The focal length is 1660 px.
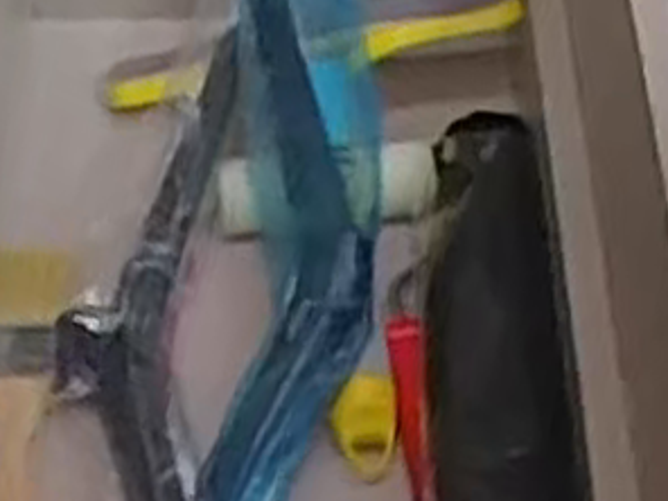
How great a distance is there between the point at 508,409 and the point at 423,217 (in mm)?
139

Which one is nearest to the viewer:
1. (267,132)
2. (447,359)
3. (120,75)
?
(447,359)

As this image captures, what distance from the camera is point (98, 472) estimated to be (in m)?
0.695

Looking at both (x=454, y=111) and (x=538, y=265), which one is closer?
(x=538, y=265)

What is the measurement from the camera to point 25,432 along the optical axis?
71.7 cm

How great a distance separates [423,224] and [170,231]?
122mm

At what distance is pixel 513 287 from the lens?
0.705m

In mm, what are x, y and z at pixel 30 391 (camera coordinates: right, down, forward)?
(-132, 61, 726)

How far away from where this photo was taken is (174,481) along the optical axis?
67.9 cm

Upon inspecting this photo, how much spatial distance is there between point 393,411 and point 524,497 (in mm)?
79

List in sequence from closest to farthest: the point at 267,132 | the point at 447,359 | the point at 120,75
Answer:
the point at 447,359 < the point at 267,132 < the point at 120,75

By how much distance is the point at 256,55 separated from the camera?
0.788 meters

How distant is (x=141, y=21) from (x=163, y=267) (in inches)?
7.57

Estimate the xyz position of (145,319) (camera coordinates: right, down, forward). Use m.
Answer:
(-0.082, 0.030, 0.725)

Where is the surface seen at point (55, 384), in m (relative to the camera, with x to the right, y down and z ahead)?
(-0.120, 0.058, 0.723)

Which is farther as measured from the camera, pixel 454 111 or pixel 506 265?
pixel 454 111

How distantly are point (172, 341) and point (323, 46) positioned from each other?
0.166 m

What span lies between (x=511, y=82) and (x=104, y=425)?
0.939ft

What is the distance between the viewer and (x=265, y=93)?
771 millimetres

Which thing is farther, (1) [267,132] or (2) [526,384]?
(1) [267,132]

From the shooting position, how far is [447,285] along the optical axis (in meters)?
0.690

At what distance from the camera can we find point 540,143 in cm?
75.8

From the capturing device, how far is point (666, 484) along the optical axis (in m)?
0.580
